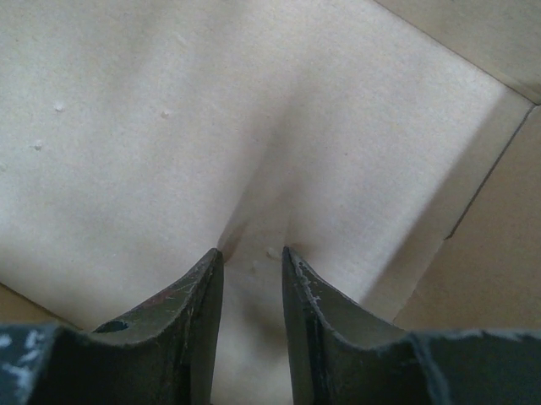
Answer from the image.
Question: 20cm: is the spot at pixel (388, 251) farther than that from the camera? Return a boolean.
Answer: false

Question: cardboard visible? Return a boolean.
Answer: true

